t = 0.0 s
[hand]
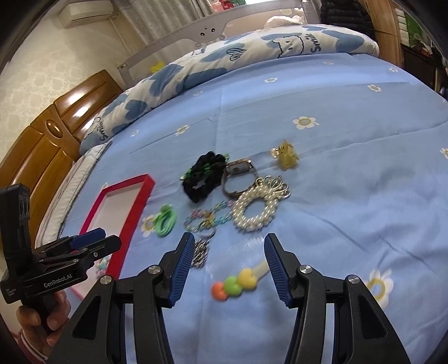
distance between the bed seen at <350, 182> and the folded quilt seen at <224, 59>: 77.0 centimetres
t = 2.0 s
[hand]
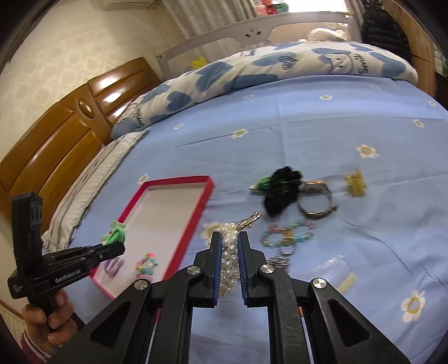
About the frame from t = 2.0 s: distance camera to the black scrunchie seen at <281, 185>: 24.8 centimetres
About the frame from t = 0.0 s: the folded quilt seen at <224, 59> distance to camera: 62.5 centimetres
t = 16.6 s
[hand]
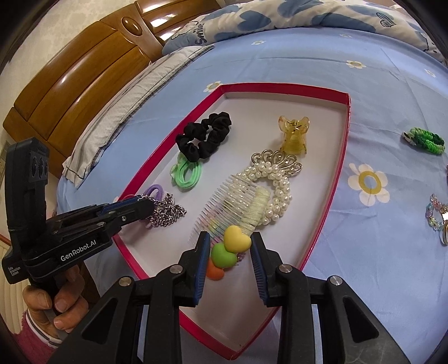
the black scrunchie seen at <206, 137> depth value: 21.0 centimetres
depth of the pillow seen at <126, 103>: 42.8 centimetres
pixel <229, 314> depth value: 11.1 centimetres
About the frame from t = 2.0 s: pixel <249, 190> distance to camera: 30.8 centimetres
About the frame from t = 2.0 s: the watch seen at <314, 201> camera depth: 24.4 centimetres
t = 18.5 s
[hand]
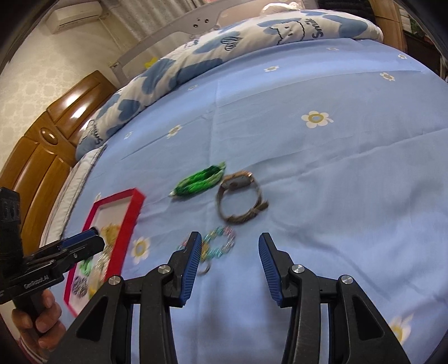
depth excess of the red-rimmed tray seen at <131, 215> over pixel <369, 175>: 12.0 centimetres
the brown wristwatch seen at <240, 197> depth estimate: 21.1 centimetres
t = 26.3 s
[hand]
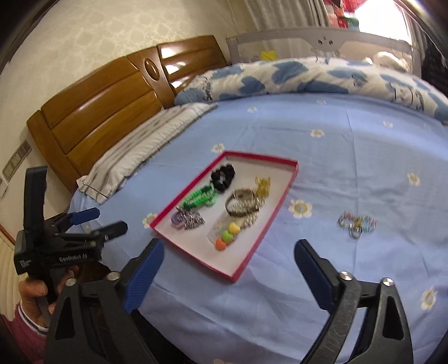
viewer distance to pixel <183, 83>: 109.9 centimetres
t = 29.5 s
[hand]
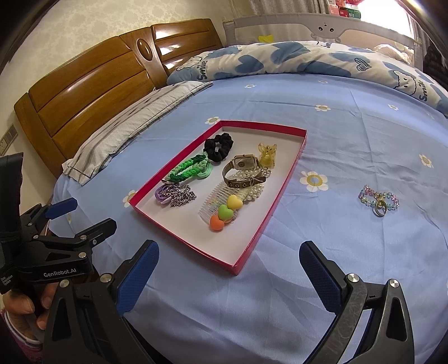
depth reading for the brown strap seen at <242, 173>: 26.7 centimetres
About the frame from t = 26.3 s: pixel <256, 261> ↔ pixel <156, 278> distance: 17.7 centimetres
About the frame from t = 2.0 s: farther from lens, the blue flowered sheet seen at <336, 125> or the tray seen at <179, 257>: The blue flowered sheet
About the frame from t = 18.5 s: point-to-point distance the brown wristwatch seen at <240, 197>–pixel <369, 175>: 16.1 centimetres
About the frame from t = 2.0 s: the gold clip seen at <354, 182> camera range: 21.5 centimetres
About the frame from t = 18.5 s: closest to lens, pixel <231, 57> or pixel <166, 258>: Pixel <166, 258>
